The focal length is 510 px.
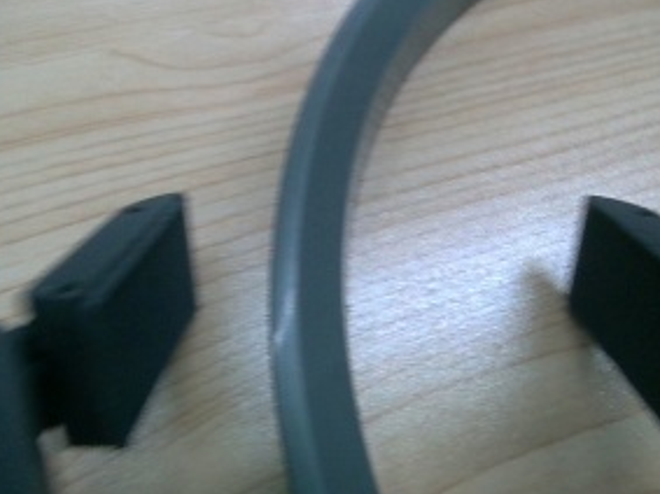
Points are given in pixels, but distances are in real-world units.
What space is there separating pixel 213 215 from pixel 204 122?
0.025m

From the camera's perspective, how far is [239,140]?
0.383ft

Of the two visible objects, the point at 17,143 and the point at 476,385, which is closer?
the point at 476,385

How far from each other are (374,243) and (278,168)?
0.028m

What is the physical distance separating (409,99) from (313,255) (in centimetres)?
5.9

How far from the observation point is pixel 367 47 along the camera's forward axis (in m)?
0.098

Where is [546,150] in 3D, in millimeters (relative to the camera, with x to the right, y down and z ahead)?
(51, -23, 115)

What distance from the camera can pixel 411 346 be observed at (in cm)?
9.8

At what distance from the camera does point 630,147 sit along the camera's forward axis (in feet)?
0.377

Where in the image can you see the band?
(313, 313)

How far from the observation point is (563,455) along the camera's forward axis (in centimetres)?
9.0

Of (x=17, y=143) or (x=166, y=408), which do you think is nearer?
(x=166, y=408)

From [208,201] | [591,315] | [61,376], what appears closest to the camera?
[61,376]

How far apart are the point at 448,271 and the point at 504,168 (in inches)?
1.14

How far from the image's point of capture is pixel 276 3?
0.134 meters

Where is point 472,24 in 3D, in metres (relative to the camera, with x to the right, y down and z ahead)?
(0.038, -0.059, 0.130)

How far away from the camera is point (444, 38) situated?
128 millimetres

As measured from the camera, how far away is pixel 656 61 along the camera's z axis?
0.125 m
